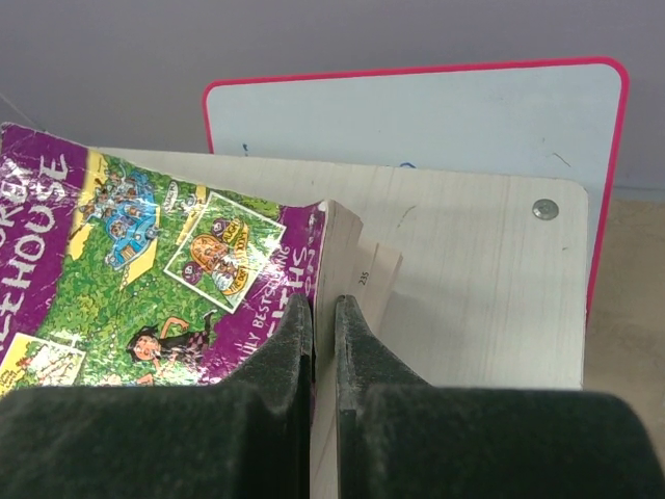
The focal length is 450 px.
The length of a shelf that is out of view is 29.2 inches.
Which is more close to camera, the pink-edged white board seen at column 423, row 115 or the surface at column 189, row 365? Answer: the surface at column 189, row 365
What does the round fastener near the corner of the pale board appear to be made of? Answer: Shiny metal
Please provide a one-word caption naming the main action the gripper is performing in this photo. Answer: Grasping
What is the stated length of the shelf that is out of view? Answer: 29.2 inches
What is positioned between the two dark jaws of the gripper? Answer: A paperback book
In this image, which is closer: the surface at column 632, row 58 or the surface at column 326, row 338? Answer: the surface at column 326, row 338
